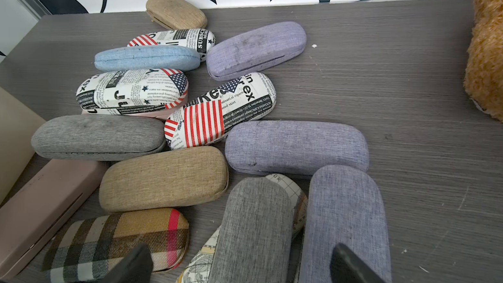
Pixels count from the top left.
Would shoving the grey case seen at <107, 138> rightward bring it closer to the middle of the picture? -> yes
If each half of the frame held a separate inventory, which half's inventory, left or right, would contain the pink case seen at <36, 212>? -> left
